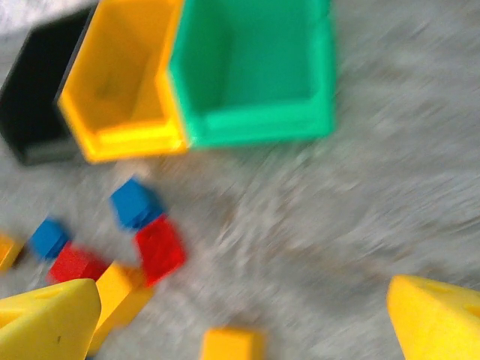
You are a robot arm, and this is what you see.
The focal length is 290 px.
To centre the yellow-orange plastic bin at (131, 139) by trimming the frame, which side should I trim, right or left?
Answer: right
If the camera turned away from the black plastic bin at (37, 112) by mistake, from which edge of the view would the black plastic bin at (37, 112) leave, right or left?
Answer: left
